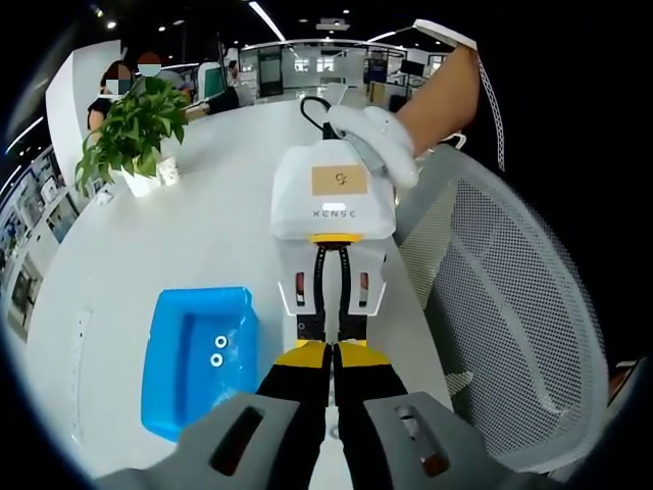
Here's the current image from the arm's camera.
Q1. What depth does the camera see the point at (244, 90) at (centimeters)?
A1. 275.2 centimeters.

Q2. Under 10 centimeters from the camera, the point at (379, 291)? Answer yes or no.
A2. No.

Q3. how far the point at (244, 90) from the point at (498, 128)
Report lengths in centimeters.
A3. 396.4 centimeters.

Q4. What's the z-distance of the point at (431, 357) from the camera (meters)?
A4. 0.199 meters.

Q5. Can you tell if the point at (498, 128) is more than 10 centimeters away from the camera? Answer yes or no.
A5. Yes.

